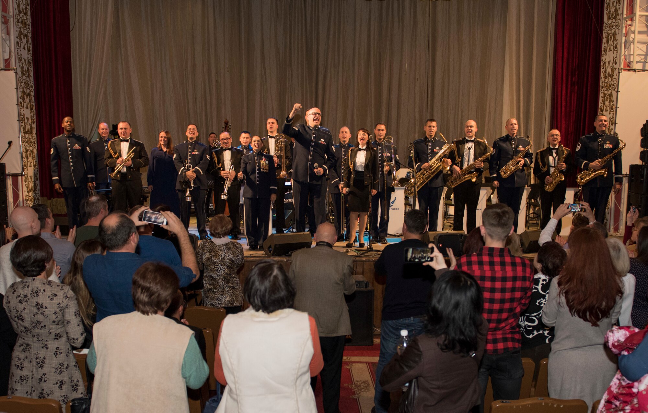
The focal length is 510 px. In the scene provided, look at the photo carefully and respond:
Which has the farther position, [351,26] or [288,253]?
[351,26]

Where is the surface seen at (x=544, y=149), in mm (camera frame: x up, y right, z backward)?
(886, 3406, -7953)

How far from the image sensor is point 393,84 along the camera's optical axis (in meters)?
11.0

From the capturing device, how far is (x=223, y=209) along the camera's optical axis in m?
8.11

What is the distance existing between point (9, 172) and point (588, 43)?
1040 cm

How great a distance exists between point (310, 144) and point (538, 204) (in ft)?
14.7

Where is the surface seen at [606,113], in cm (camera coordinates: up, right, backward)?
(169, 511, -931)

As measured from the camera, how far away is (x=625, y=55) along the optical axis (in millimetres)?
8828

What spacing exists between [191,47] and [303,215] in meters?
5.78

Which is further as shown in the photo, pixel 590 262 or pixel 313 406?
pixel 590 262

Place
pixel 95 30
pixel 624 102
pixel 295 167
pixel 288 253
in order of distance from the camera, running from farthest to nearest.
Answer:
pixel 95 30 > pixel 624 102 > pixel 295 167 > pixel 288 253

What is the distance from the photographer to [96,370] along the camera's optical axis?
2.09 m

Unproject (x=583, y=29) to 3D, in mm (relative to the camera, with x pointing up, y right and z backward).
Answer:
(3358, 4932, -9789)

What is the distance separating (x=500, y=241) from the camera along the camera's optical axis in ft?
8.82

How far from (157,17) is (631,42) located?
8918 mm

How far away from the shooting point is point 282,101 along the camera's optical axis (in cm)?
1111

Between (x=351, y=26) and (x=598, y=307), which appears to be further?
(x=351, y=26)

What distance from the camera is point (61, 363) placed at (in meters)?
2.66

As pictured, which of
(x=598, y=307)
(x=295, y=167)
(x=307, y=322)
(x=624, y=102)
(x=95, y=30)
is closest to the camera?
(x=307, y=322)

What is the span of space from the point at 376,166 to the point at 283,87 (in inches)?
214

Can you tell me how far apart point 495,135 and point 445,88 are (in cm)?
149

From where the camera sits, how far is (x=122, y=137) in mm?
7504

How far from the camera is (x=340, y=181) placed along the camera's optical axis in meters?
6.83
